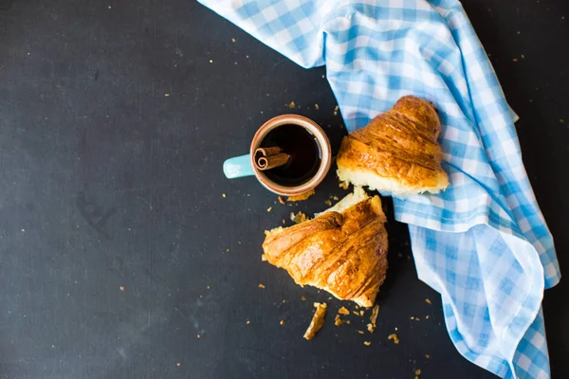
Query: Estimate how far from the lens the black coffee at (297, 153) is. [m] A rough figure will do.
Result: 0.72
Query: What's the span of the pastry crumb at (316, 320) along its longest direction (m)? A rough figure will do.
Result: 0.04
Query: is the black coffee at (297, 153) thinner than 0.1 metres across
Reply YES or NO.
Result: YES
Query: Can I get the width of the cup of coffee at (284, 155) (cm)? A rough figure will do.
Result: 7
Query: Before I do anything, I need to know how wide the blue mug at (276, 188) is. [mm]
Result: 71
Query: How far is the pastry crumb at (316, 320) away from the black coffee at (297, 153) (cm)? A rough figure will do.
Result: 17
